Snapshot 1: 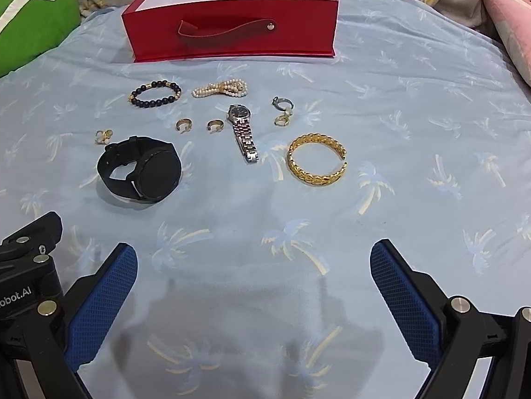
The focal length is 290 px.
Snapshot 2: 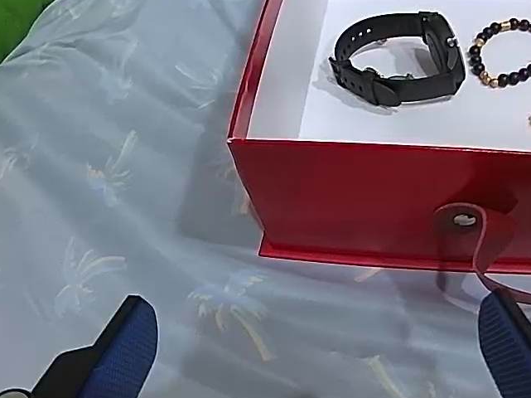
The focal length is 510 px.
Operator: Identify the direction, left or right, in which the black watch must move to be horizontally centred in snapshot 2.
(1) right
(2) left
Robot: 2
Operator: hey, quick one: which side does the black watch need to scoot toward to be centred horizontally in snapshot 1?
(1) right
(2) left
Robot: 1
